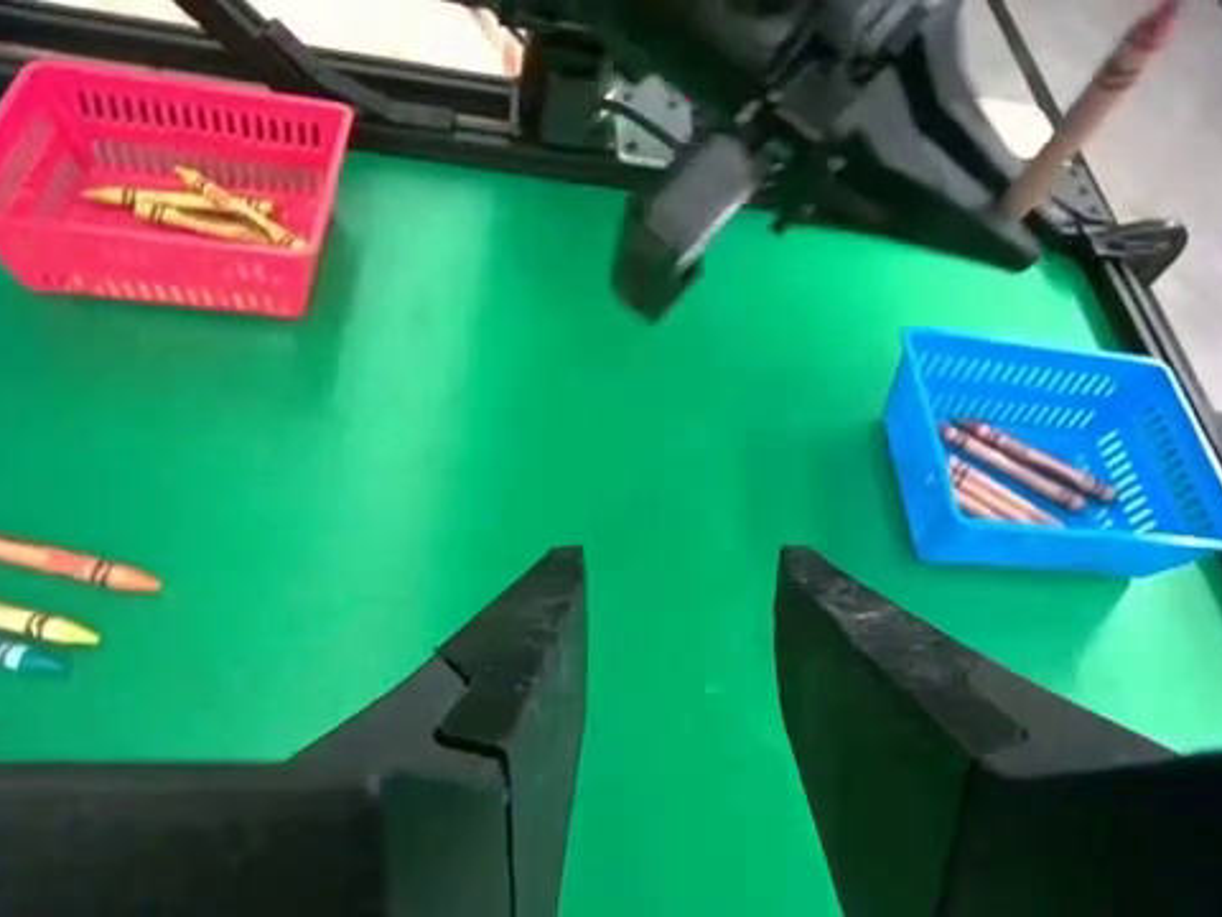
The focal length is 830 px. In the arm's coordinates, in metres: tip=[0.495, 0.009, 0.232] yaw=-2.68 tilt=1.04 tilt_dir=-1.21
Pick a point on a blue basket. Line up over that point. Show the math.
Blue basket: pixel (1090, 406)
Where the gripper would land: (543, 912)
Error right in the picture ≈ 0.283 m
Error up in the picture ≈ 0.246 m
Picture right, in the arm's axes = (cos(yaw), sin(yaw)) = (cos(-2.68), sin(-2.68)) = (-0.895, -0.445)
Picture up, in the arm's axes = (-sin(yaw), cos(yaw)) = (0.445, -0.895)
Move = error right × picture right + error up × picture up = 0.283 × (-0.895, -0.445) + 0.246 × (0.445, -0.895) = (-0.144, -0.346) m
Goal = tip + move = (0.495, 0.009) + (-0.144, -0.346) = (0.351, -0.337) m
Distance to move = √((-0.144)² + (-0.346)²) = 0.375 m
Already lined up (within 0.02 m)? 0.375 ≥ 0.02, so no
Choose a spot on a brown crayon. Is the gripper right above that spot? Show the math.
Brown crayon: pixel (1039, 487)
Where the gripper would land: (543, 912)
Error right in the picture ≈ 0.246 m
Error up in the picture ≈ 0.198 m
Picture right, in the arm's axes = (cos(yaw), sin(yaw)) = (cos(-2.68), sin(-2.68)) = (-0.895, -0.445)
Picture up, in the arm's axes = (-sin(yaw), cos(yaw)) = (0.445, -0.895)
Move = error right × picture right + error up × picture up = 0.246 × (-0.895, -0.445) + 0.198 × (0.445, -0.895) = (-0.132, -0.287) m
Goal = tip + move = (0.495, 0.009) + (-0.132, -0.287) = (0.363, -0.278) m
Distance to move = √((-0.132)² + (-0.287)²) = 0.316 m
Lined up (within 0.02 m)? 0.316 ≥ 0.02, so no
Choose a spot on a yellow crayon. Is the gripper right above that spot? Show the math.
Yellow crayon: pixel (202, 187)
Where the gripper would land: (543, 912)
Error right in the picture ≈ -0.197 m
Error up in the picture ≈ 0.317 m
Picture right, in the arm's axes = (cos(yaw), sin(yaw)) = (cos(-2.68), sin(-2.68)) = (-0.895, -0.445)
Picture up, in the arm's axes = (-sin(yaw), cos(yaw)) = (0.445, -0.895)
Move = error right × picture right + error up × picture up = -0.197 × (-0.895, -0.445) + 0.317 × (0.445, -0.895) = (0.317, -0.196) m
Goal = tip + move = (0.495, 0.009) + (0.317, -0.196) = (0.812, -0.187) m
Distance to move = √(0.317² + (-0.196)²) = 0.373 m
Lined up (within 0.02 m)? 0.373 ≥ 0.02, so no
